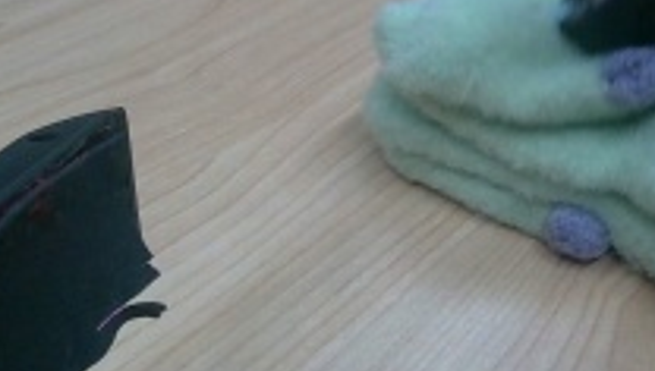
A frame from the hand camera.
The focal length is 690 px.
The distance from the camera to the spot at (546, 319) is 15.4 cm.
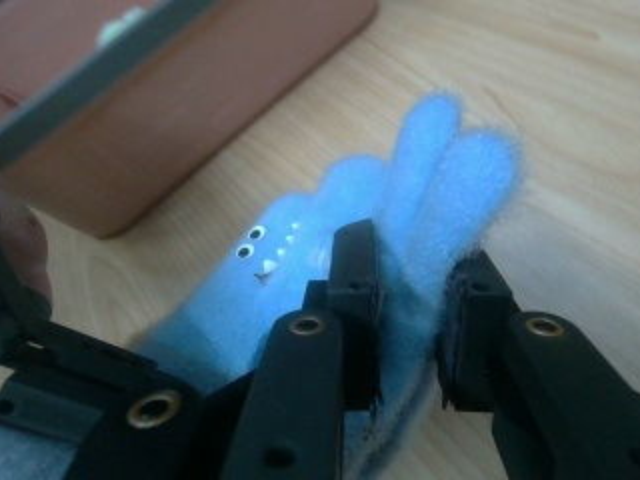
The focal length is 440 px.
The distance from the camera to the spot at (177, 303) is 23.3 cm.
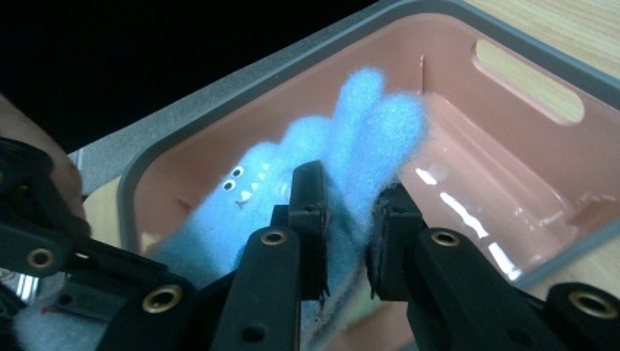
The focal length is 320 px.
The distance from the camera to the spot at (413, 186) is 24.6 cm.
